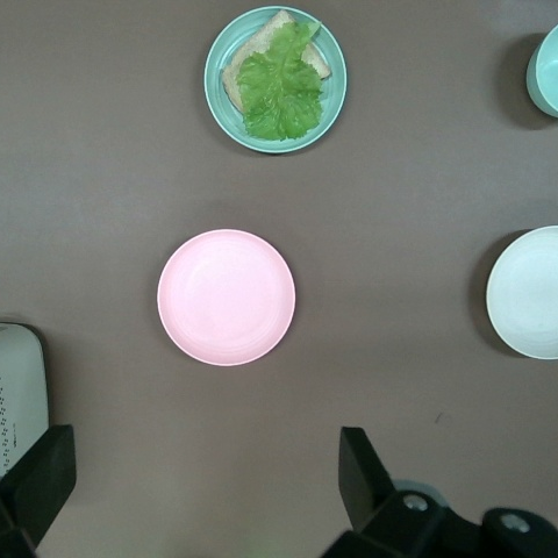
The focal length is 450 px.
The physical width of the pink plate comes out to 203 mm.
